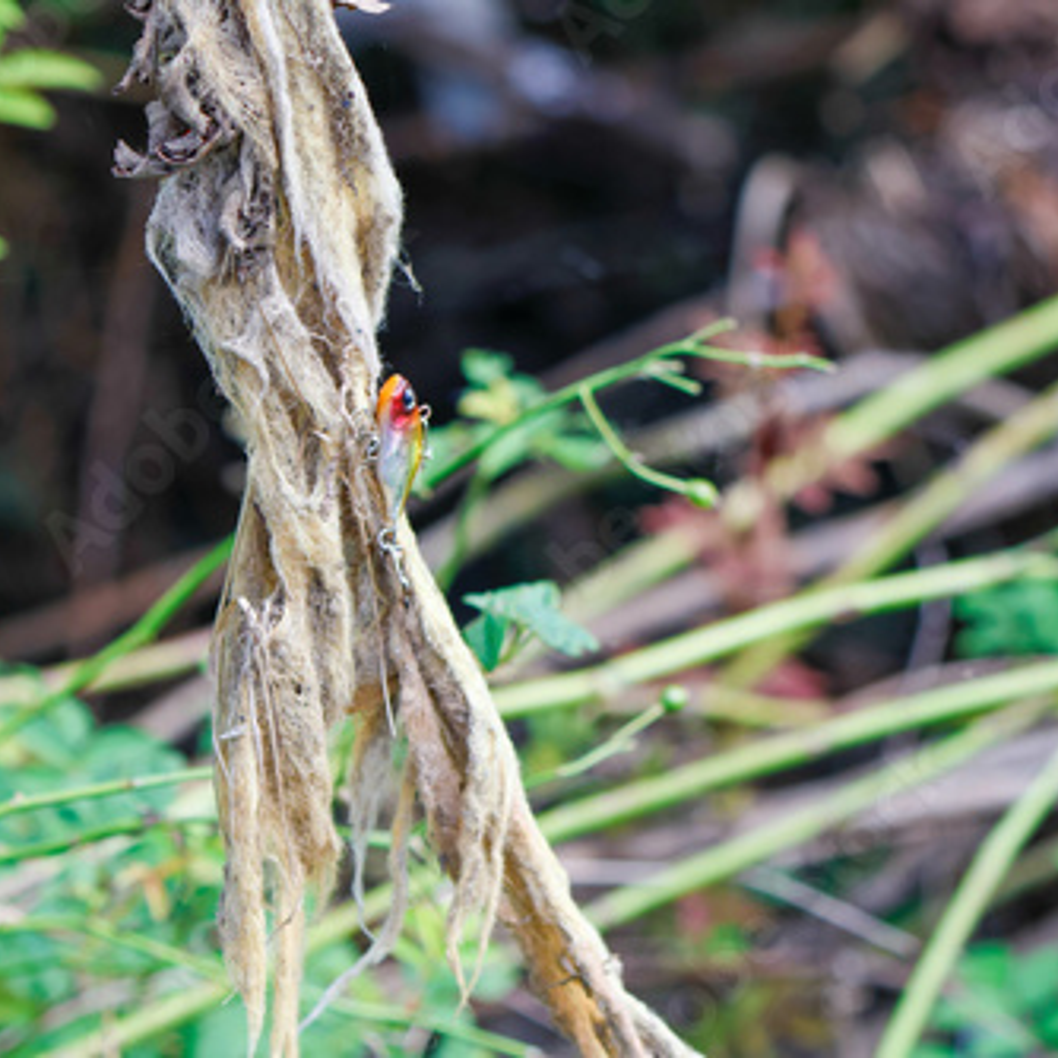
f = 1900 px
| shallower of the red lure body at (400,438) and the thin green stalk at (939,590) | red lure body |
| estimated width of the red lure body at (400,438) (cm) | 1.1 |
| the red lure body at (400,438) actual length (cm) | 3.2 |
